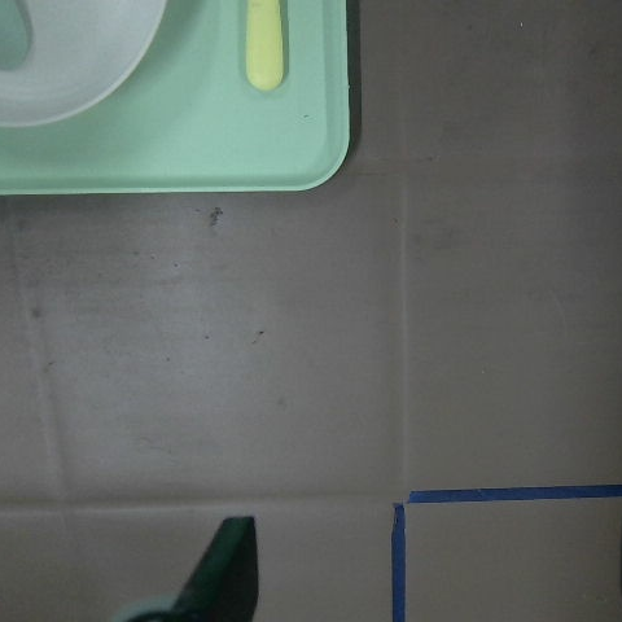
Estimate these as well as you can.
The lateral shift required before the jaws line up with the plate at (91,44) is 7.6 inches to the left.
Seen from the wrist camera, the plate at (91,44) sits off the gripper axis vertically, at 7.8 inches up.
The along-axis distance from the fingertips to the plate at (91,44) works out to 8.5 inches.
